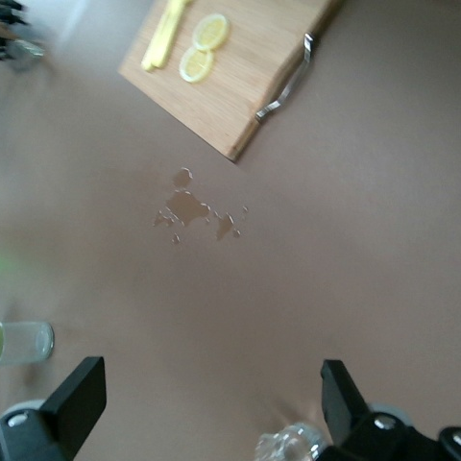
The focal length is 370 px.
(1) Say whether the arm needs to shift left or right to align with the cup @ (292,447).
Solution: My answer: right.
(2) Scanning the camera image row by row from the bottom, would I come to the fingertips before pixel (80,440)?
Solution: No.
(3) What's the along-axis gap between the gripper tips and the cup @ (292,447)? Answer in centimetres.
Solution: Looks like 19.2 centimetres.
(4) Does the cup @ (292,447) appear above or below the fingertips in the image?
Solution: In the image, the cup @ (292,447) is below the fingertips.
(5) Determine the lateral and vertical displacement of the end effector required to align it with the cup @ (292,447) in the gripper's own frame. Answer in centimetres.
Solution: You'd move 6.4 centimetres right and 18.3 centimetres down.
